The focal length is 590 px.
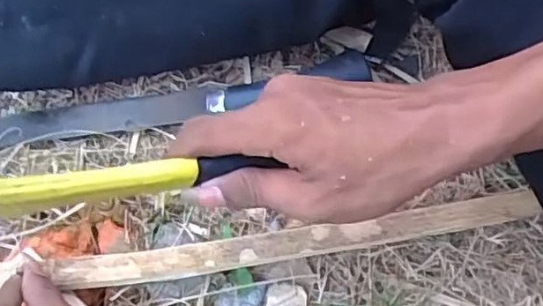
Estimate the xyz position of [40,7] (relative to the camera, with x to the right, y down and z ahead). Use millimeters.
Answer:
(-161, -101, 408)

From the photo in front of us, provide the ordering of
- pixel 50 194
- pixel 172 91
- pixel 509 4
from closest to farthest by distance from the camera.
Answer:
1. pixel 50 194
2. pixel 509 4
3. pixel 172 91

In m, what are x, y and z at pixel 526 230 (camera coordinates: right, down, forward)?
(0.173, 0.052, 0.400)

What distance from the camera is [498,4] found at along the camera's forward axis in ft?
1.07

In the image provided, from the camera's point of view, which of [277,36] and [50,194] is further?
[277,36]

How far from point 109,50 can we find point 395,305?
0.26 meters

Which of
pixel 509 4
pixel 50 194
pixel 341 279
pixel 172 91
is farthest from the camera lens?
pixel 172 91

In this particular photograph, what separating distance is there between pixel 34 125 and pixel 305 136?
25.2 cm

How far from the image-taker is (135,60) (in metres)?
0.42

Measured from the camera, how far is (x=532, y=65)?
0.27 m

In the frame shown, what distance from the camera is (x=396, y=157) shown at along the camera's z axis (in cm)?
26.6

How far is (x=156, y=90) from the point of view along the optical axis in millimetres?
444

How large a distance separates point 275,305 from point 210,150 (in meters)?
0.14

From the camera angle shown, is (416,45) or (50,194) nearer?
(50,194)

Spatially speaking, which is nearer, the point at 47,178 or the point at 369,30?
the point at 47,178

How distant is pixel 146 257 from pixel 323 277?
0.383 ft

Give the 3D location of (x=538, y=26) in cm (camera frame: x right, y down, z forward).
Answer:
(14.7, -7.0, 32.7)

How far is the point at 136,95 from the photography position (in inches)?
17.62

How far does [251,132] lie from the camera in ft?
0.89

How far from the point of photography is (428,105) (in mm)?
274

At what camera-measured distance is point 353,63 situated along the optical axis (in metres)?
0.42

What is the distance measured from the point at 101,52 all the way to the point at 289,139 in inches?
8.14

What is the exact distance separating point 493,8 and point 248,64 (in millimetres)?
182
